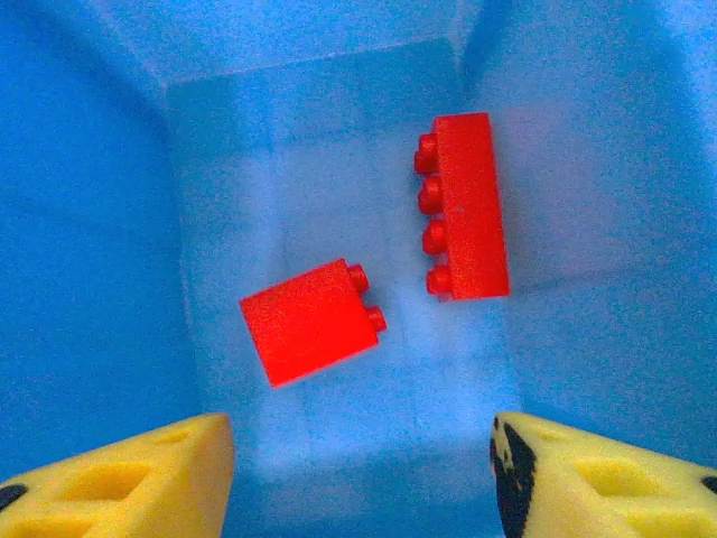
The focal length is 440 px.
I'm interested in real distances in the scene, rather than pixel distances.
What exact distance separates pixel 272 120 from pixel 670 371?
16.0 centimetres

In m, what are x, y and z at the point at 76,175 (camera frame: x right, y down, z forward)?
(-0.079, -0.027, 0.125)

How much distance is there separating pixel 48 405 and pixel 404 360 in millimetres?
117

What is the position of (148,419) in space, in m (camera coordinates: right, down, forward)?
(-0.065, 0.047, 0.139)

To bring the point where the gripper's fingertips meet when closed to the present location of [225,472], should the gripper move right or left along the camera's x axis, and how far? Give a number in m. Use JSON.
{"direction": "left", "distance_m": 0.028}

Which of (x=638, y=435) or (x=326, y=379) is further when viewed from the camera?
(x=326, y=379)

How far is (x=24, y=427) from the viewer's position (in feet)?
0.302

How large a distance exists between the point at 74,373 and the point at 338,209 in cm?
10.8

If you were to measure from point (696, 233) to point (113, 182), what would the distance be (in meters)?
0.154

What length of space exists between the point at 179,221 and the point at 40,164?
0.234 ft

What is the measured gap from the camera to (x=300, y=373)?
0.143 metres

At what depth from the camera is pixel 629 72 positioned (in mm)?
82

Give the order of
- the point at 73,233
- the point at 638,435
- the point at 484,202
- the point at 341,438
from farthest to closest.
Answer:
the point at 341,438 → the point at 484,202 → the point at 73,233 → the point at 638,435

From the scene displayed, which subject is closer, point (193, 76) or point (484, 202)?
point (484, 202)

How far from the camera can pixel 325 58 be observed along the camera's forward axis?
184 millimetres

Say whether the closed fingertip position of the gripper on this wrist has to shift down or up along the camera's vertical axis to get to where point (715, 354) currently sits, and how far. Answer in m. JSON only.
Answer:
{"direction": "up", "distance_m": 0.021}

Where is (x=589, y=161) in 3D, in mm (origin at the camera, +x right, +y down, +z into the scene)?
(53, -25, 99)

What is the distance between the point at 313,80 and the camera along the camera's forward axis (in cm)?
18.4

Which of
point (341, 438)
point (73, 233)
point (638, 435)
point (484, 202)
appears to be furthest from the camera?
point (341, 438)

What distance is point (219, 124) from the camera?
0.184m

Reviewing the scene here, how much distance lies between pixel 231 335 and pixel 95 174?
0.249ft

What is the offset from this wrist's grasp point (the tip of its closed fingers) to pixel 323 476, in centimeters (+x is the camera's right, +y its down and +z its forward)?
(-1.3, 4.5, 7.7)

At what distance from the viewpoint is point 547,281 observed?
130 millimetres

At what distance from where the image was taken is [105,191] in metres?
0.137

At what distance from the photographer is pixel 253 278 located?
0.584ft

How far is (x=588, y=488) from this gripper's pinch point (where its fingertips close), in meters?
0.045

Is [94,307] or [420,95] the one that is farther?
[420,95]
